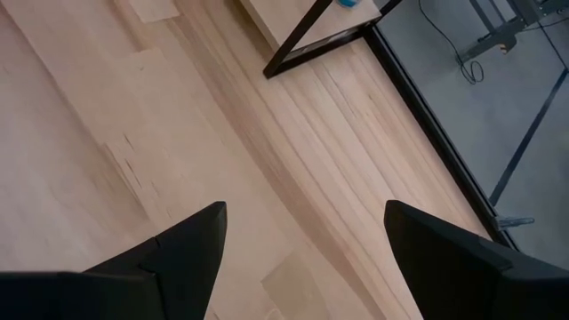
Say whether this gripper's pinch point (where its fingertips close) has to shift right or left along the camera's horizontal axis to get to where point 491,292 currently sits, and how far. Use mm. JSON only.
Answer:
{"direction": "right", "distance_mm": 33}

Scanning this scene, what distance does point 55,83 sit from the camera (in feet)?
0.760

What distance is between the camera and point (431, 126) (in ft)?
1.433

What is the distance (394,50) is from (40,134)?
44.4 cm

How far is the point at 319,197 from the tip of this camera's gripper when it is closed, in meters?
0.217

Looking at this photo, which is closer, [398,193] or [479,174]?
[398,193]

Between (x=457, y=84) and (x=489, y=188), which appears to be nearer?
(x=489, y=188)

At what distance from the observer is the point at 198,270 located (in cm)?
7.9

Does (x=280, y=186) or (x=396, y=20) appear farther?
(x=396, y=20)

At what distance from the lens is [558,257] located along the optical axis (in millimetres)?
2223

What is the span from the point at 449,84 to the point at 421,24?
0.521 meters

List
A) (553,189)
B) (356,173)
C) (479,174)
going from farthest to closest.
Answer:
(553,189), (479,174), (356,173)

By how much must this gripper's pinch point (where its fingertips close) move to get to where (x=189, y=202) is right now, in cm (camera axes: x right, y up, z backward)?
(-9.2, -1.7, -14.6)

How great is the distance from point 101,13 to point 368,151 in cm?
32.8

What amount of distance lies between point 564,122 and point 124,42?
4209 millimetres

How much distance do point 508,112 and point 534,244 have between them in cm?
112.1

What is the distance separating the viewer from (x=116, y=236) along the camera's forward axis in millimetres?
223

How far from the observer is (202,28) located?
1.023 ft

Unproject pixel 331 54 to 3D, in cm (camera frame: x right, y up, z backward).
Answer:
(6.9, 14.8, -39.7)

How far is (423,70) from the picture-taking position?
2.077m

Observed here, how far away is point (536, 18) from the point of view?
191.9cm

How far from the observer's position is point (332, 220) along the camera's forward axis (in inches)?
12.68

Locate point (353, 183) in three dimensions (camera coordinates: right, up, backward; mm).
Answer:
(88, -27, -351)

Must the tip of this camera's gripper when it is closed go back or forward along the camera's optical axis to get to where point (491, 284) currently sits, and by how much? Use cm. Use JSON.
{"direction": "back", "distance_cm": 5.0}

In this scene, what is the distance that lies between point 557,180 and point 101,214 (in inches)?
139.57

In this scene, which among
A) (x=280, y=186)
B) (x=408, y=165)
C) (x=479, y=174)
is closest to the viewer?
(x=280, y=186)

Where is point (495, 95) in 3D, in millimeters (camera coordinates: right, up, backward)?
(1867, 577, -2481)
